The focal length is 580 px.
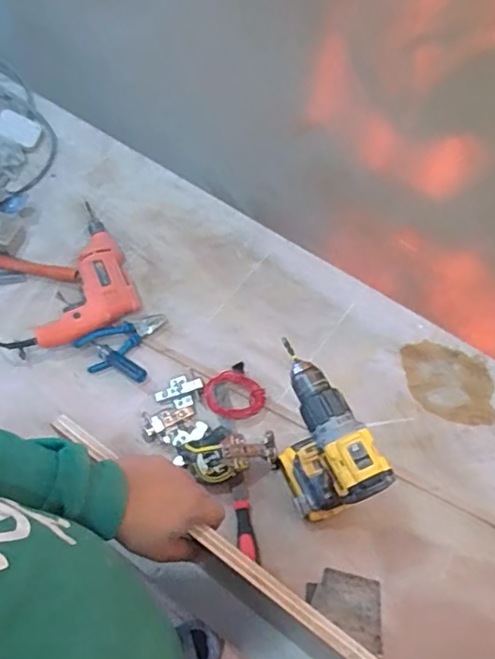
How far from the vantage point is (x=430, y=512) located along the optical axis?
860 mm

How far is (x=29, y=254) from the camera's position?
3.443 feet

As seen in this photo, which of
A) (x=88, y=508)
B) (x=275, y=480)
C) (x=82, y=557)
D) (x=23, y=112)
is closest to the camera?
(x=82, y=557)

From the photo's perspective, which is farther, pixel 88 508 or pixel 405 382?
pixel 405 382

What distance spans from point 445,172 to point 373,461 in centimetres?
49.1

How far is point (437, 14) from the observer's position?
30.07 inches

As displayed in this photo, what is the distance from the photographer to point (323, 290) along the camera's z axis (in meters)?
1.020

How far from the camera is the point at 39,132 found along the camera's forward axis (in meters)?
1.168

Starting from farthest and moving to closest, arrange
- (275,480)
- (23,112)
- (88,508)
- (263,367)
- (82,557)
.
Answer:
(23,112) > (263,367) > (275,480) > (88,508) > (82,557)

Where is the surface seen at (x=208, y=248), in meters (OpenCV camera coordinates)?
(-0.077, -0.139, 1.060)

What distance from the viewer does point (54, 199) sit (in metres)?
1.088

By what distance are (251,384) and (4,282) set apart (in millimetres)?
482

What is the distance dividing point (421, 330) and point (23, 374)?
0.665 meters

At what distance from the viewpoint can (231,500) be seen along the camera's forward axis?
845 mm

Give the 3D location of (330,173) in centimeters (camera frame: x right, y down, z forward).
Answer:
(14.0, -26.9, 107.4)

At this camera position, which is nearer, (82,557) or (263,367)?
(82,557)

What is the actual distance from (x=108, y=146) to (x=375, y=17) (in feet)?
1.798

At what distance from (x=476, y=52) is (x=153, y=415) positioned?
2.130 ft

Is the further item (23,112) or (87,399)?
(23,112)

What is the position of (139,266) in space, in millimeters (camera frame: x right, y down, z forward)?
(-197, -105, 1025)

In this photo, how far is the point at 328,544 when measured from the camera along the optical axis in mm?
825

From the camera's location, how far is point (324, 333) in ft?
3.241

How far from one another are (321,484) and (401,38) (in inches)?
23.69
